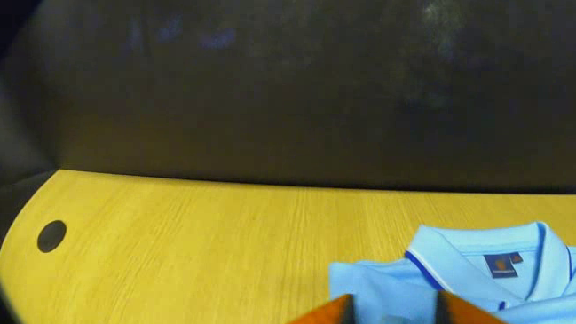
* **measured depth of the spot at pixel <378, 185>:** 26 centimetres
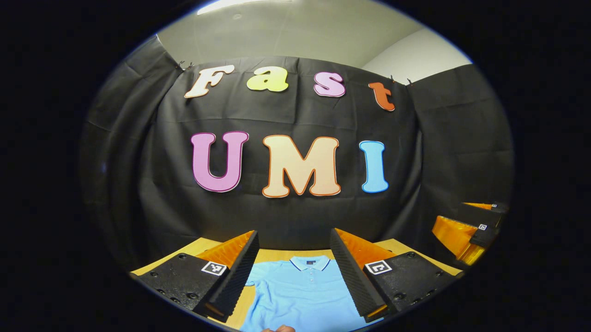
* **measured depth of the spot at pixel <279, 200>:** 59 centimetres
